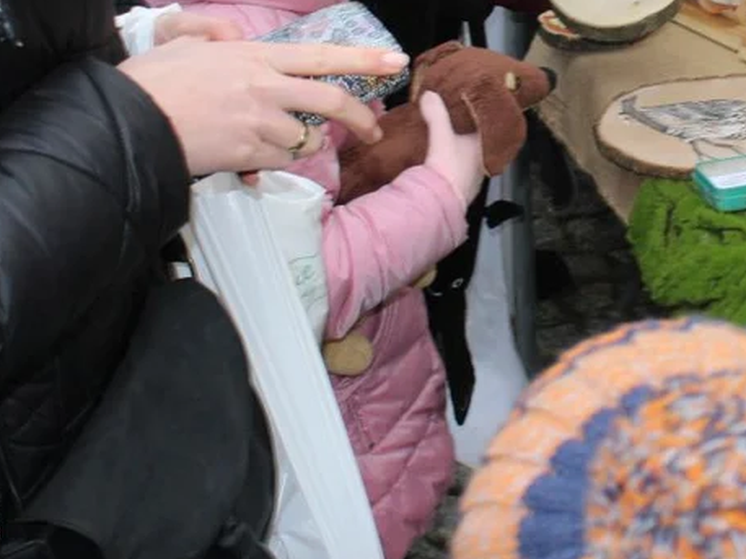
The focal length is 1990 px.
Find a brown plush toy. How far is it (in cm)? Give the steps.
Location: (409, 139)
Edges: (321, 354), (494, 51)
Span in pixels = √((494 - 321)² + (354 - 51)²) = 349 px
True span ≈ 29.1 cm
Depth = focal length · true span / span in pixels = 1990 · 29.1 / 349 = 165.9 cm
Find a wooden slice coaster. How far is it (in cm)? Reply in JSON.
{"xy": [720, 124], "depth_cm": 178.8}
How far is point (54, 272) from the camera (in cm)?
115.6
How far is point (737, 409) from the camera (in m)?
1.056
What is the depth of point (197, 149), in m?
1.238
